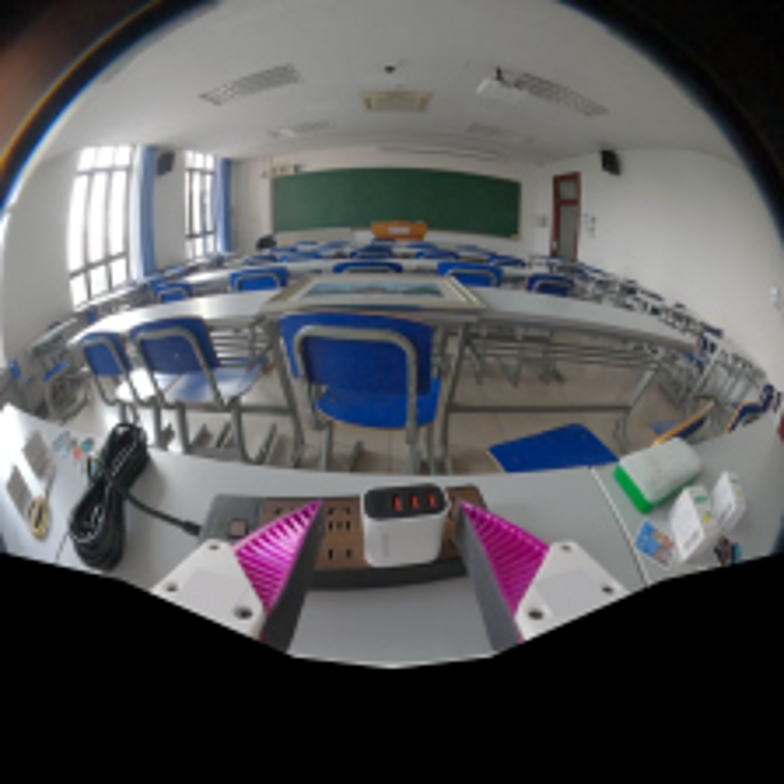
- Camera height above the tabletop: 221 mm.
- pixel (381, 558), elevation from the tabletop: 42 mm.
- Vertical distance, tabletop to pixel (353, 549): 31 mm.
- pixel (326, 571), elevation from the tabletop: 28 mm.
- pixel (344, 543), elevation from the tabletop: 31 mm.
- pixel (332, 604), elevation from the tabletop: 0 mm.
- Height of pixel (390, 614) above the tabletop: 0 mm.
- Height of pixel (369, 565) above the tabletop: 31 mm.
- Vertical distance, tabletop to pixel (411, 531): 70 mm.
